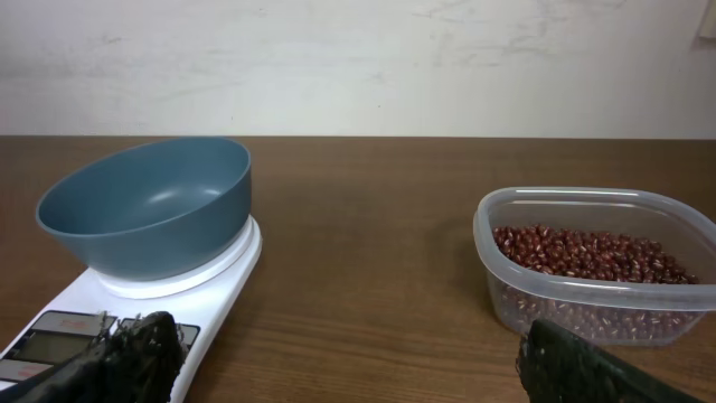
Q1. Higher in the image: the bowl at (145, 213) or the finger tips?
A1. the bowl at (145, 213)

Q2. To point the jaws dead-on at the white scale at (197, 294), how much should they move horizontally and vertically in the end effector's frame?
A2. 0.131 metres to the left and 0.123 metres down

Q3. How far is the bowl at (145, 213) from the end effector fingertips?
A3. 0.345 metres

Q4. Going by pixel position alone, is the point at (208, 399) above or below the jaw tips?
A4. below

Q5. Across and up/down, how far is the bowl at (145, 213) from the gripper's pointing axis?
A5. 0.214 metres to the left and 0.092 metres down

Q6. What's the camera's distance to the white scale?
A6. 0.298 metres

